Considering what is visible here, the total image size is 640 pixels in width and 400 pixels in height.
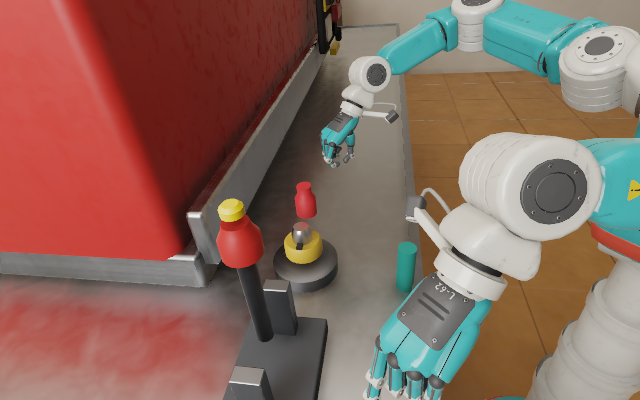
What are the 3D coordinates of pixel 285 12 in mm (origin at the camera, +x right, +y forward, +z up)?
(-116, 1236, 630)

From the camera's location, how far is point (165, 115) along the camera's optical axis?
577mm

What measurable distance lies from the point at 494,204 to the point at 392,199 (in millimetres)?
650

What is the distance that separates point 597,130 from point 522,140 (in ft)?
10.579

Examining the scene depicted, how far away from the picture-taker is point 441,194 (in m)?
2.233

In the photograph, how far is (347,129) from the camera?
0.624 m

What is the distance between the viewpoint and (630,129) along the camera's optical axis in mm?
2701

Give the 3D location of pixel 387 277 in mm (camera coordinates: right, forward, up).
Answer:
(121, 660, -139)

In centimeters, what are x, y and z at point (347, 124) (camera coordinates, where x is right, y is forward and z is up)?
(4.7, 62.3, 12.8)

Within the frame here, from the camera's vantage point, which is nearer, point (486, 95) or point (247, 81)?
point (247, 81)

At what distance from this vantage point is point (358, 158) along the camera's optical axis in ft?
3.340

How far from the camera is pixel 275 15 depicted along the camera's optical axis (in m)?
1.127

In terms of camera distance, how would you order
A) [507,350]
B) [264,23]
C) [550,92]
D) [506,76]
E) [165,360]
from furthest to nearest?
[506,76], [550,92], [507,350], [264,23], [165,360]

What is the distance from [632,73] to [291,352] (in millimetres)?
547

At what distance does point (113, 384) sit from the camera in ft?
1.759

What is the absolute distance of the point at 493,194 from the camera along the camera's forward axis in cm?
20.3

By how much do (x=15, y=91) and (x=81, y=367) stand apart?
1.338ft

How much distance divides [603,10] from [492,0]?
4083mm

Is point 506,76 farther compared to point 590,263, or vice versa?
point 506,76

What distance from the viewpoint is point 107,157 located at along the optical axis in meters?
0.523

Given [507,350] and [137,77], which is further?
[507,350]

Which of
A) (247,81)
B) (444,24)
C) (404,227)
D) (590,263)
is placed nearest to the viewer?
(444,24)

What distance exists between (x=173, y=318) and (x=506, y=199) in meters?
0.587
